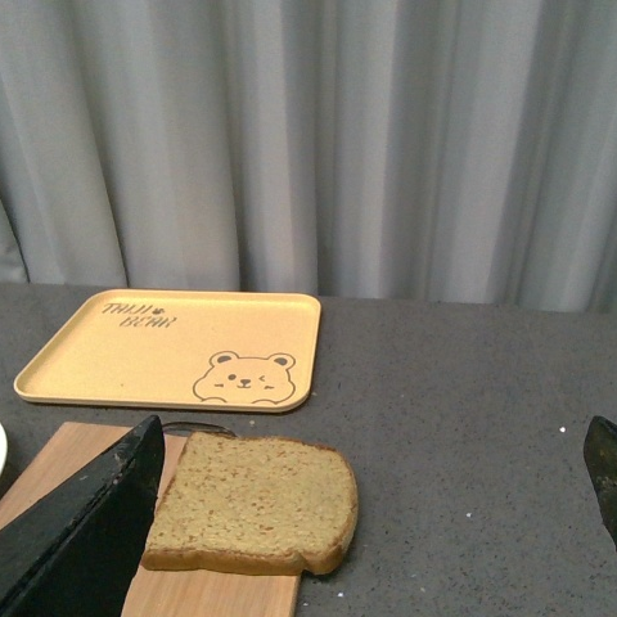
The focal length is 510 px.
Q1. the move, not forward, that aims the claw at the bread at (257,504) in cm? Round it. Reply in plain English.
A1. Needs 6 cm left and 25 cm down to point at the bread at (257,504).

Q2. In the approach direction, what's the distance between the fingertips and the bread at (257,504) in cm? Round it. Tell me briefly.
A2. Close to 18 cm.

